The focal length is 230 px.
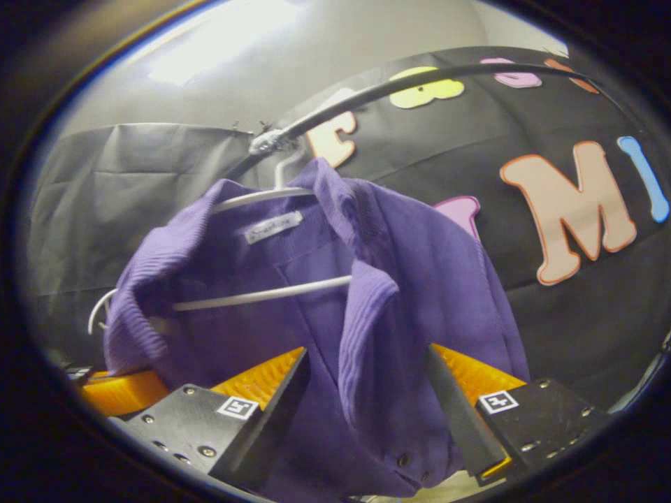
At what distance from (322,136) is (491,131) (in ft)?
1.729

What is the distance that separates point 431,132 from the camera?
451 mm

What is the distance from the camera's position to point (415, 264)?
0.215 metres

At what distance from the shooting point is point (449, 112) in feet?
1.392

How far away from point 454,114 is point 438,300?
0.546 metres

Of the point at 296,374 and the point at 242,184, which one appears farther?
the point at 242,184

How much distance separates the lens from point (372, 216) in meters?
0.199

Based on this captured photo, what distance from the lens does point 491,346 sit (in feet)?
0.621

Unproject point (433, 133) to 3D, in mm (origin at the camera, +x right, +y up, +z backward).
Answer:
(233, 339, -448)

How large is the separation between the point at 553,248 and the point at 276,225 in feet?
1.579

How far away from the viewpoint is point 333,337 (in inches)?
7.08

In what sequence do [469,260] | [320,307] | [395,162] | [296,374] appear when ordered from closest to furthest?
[296,374] → [320,307] → [469,260] → [395,162]

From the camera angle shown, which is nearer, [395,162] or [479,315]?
[479,315]

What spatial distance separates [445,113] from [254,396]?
683 millimetres

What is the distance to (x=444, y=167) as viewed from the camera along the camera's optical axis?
428 millimetres

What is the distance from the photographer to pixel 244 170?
248mm

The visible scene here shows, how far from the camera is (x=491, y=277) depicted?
0.698ft

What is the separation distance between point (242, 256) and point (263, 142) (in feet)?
0.474

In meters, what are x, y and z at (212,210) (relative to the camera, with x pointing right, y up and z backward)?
(-0.106, 0.039, -0.167)

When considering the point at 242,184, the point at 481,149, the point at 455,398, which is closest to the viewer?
the point at 455,398

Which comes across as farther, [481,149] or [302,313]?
[481,149]

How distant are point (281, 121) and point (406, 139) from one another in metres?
0.691

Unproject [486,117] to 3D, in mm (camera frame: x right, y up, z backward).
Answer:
(354, 384, -359)
